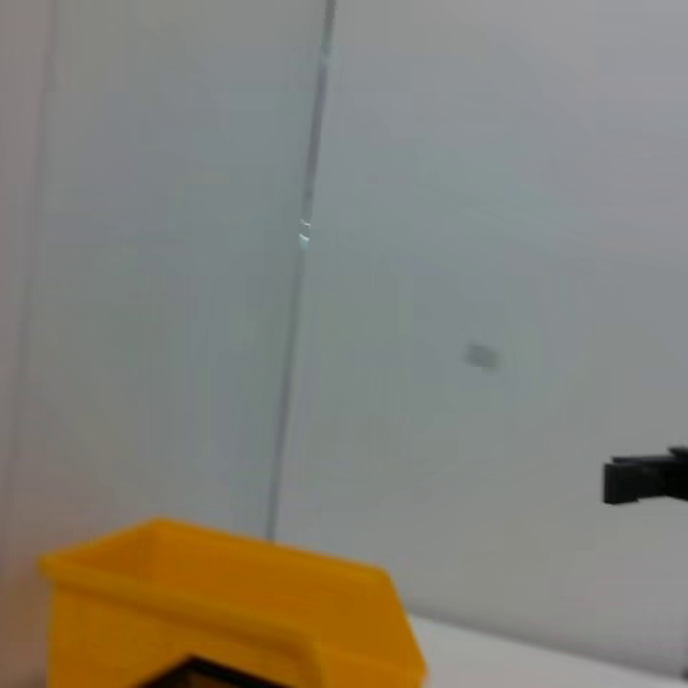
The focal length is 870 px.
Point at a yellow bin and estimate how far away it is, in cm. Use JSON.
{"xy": [158, 595], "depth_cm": 50.6}
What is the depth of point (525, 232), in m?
0.813
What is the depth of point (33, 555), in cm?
61.9
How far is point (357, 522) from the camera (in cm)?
89.1
